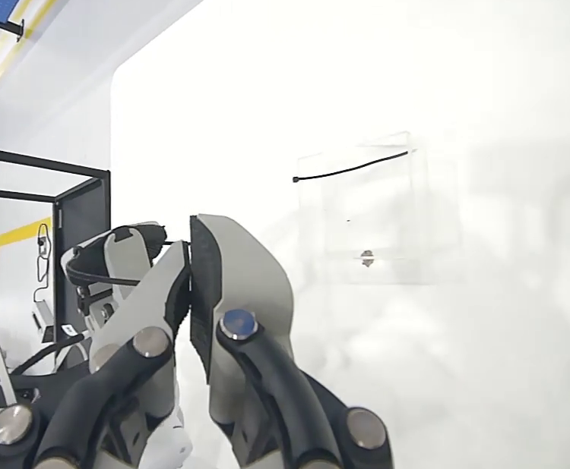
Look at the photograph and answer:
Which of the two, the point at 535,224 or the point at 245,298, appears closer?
the point at 245,298

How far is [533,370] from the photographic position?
0.917ft

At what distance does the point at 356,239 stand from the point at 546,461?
0.649ft

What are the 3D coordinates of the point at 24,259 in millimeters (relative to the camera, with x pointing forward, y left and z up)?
(2250, 1817, -196)

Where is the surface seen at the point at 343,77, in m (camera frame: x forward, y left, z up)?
(0.362, -0.056, 0.151)

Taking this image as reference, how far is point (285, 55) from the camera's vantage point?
0.398 metres

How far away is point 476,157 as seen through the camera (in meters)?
0.302

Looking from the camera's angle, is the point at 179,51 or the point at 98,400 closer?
the point at 98,400

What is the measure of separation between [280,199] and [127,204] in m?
0.286

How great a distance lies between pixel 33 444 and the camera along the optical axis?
5.9cm

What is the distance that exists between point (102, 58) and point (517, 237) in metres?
2.164

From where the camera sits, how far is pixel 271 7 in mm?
410

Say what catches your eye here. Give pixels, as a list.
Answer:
- clear sheet (432, 247)

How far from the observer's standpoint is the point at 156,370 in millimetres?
75

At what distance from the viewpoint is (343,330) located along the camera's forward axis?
0.353 meters

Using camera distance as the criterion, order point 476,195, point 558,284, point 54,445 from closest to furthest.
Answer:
1. point 54,445
2. point 558,284
3. point 476,195

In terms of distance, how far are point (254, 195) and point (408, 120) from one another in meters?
0.171

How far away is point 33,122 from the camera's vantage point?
7.441 ft
